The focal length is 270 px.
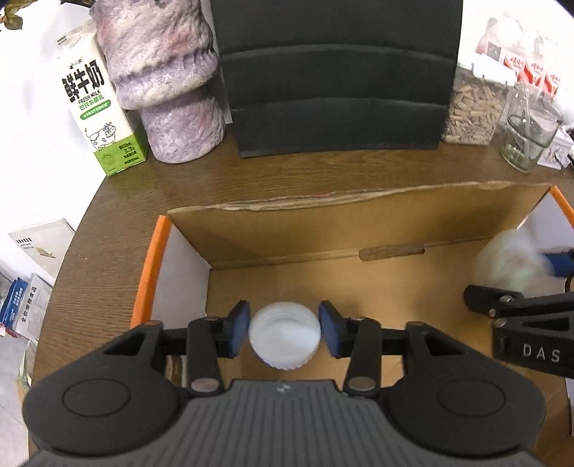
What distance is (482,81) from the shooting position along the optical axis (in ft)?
0.693

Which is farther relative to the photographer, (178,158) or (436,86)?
(178,158)

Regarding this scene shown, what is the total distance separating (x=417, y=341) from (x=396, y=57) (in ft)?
0.875

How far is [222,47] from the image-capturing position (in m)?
0.207

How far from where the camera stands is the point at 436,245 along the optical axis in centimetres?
20.7

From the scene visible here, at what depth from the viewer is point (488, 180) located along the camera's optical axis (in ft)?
0.835

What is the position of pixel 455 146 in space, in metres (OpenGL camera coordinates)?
(0.234, 0.129, -0.296)

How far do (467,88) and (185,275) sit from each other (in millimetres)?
356

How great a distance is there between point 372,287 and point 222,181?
196 millimetres

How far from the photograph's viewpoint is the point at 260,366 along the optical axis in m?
0.167

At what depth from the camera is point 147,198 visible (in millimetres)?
289

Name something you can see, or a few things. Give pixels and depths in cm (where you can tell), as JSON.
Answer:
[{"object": "cardboard box", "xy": [287, 230], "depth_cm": 18.8}, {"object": "white bottle cap", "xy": [285, 336]}]

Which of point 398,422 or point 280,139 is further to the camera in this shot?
point 280,139

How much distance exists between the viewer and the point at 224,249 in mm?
197

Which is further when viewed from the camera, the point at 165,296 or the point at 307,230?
the point at 307,230

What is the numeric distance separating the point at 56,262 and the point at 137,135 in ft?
2.536

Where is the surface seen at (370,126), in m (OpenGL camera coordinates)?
(0.098, 0.131, -0.278)

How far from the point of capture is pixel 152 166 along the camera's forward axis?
0.329 meters
